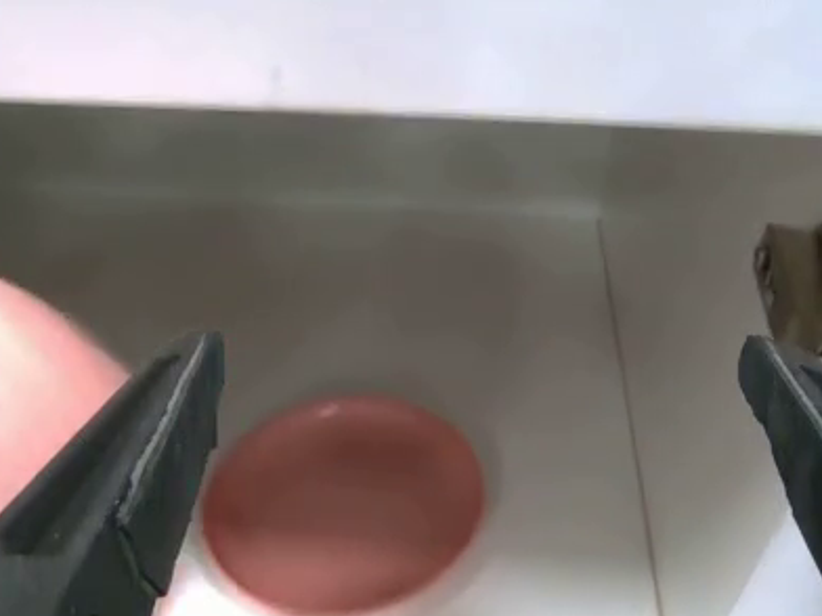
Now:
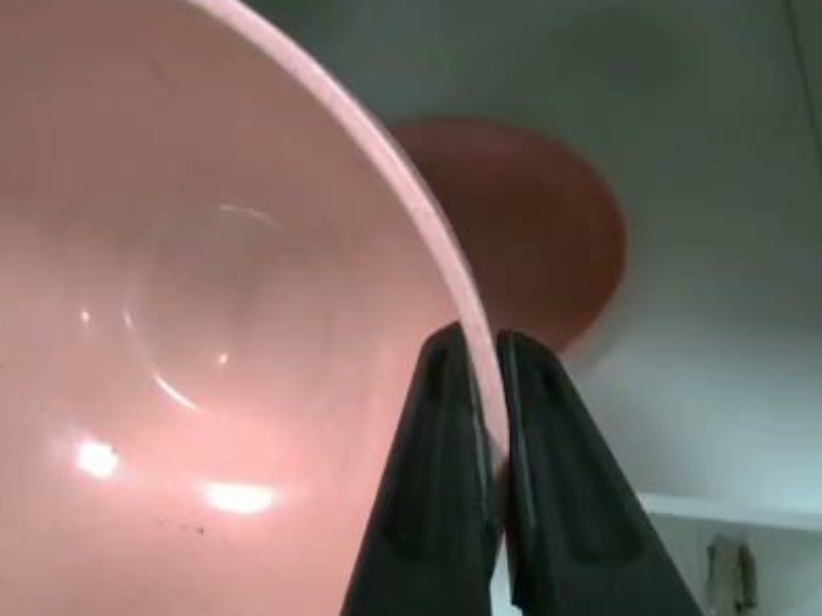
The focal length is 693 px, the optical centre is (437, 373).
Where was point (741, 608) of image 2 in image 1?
out of view
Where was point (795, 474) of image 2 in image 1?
out of view
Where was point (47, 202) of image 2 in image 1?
hidden
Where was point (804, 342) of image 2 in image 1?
[616, 572]
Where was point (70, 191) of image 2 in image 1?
hidden
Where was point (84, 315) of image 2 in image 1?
hidden
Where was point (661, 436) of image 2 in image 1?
out of view
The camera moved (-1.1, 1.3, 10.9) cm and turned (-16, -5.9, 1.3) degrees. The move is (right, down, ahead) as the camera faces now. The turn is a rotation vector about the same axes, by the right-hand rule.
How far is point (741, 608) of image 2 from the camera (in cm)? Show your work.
Match in image 1: out of view, so can't triangulate
Estimated depth ≈ 40.1 cm
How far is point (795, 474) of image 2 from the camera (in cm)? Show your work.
Match in image 1: out of view, so can't triangulate
Estimated depth ≈ 26.3 cm
